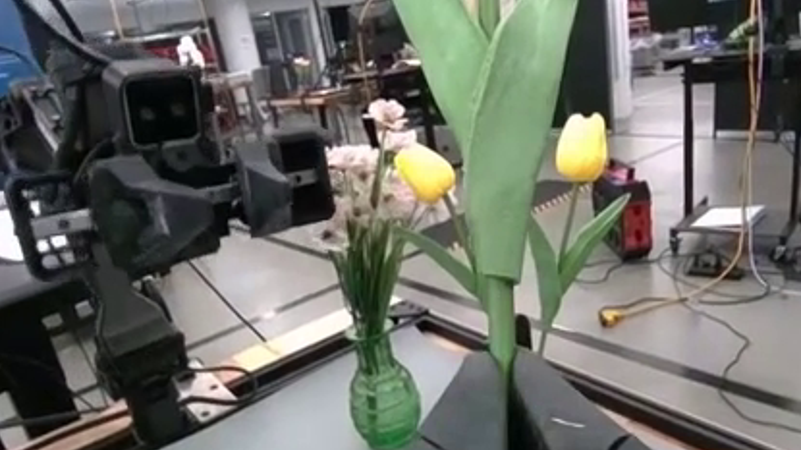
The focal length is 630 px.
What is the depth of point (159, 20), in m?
5.11
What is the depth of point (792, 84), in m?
3.15
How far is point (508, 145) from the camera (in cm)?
11.6
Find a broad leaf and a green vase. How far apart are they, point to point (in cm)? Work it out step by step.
Broad leaf: pixel (524, 68), depth ~ 11.4 cm
Green vase: pixel (383, 383), depth ~ 63.9 cm
Offset across the image ~ 16.6 cm
Depth offset = 63.9 - 11.4 = 52.5 cm
Distance = sqrt(offset across the image**2 + depth offset**2) = sqrt(16.6**2 + 52.5**2) = 55.1 cm
